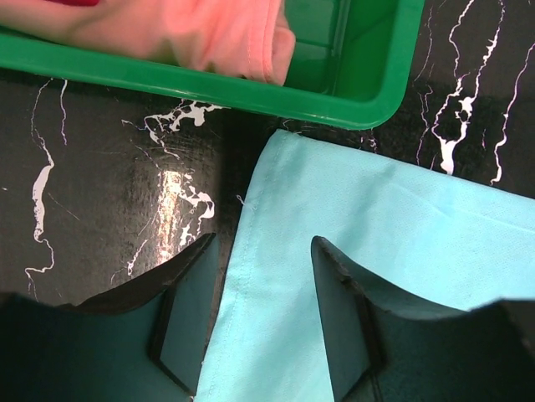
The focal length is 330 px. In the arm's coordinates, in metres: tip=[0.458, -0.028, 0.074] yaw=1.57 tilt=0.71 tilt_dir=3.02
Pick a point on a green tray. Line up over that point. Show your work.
Green tray: pixel (348, 75)
Where the gripper would land: (255, 219)
Error right in the picture ≈ 0.049 m
Error up in the picture ≈ 0.084 m
Picture right, in the arm's axes = (cos(yaw), sin(yaw)) = (cos(1.57), sin(1.57)) = (0.001, 1.000)
Picture up, in the arm's axes = (-sin(yaw), cos(yaw)) = (-1.000, 0.001)
Move = error right × picture right + error up × picture up = 0.049 × (0.001, 1.000) + 0.084 × (-1.000, 0.001) = (-0.084, 0.049) m
Goal = tip + move = (0.458, -0.028) + (-0.084, 0.049) = (0.374, 0.021) m
Length of the move = √((-0.084)² + 0.049²) = 0.097 m
Lined up before the move (within 0.02 m)? 0.097 ≥ 0.02, so no
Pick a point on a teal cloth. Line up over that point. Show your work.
Teal cloth: pixel (452, 239)
Where the gripper would land: (255, 219)
Error right in the picture ≈ 0.136 m
Error up in the picture ≈ -0.016 m
Picture right, in the arm's axes = (cos(yaw), sin(yaw)) = (cos(1.57), sin(1.57)) = (0.001, 1.000)
Picture up, in the arm's axes = (-sin(yaw), cos(yaw)) = (-1.000, 0.001)
Move = error right × picture right + error up × picture up = 0.136 × (0.001, 1.000) + (-0.016) × (-1.000, 0.001) = (0.016, 0.136) m
Goal = tip + move = (0.458, -0.028) + (0.016, 0.136) = (0.474, 0.108) m
Length of the move = √(0.016² + 0.136²) = 0.137 m
Lined up before the move (within 0.02 m)? 0.137 ≥ 0.02, so no
